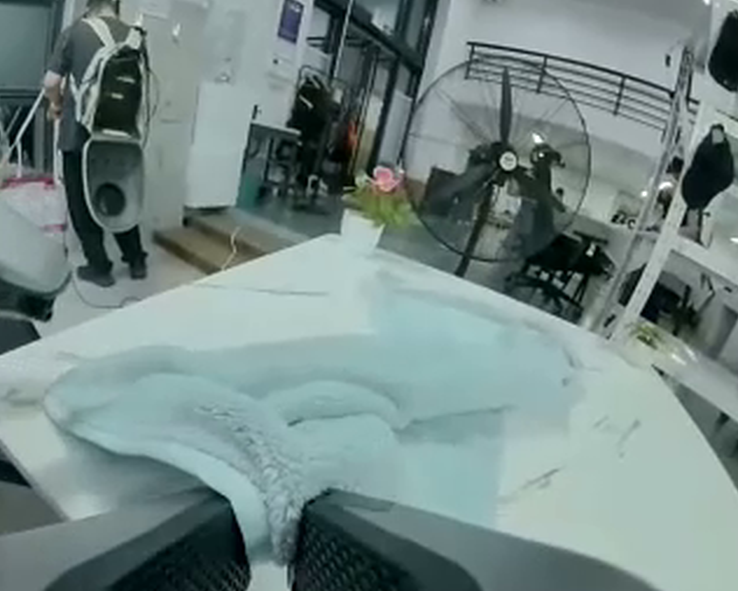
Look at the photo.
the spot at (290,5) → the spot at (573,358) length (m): 4.1
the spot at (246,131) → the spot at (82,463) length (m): 3.2
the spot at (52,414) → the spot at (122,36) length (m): 2.1
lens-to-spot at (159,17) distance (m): 1.8
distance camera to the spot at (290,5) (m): 3.0
